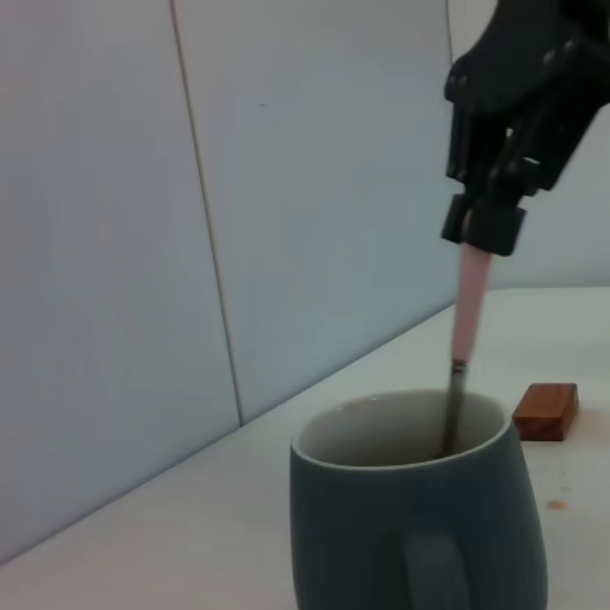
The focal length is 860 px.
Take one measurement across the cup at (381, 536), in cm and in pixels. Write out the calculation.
Physical size: about 8.6 cm
Opposite edges: (291, 539), (540, 533)
Size in the image = sqrt((540 - 291)^2 + (539 - 533)^2) = 249 px
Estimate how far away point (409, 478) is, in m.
0.266
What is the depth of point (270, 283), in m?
0.614
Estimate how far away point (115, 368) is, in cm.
49.6
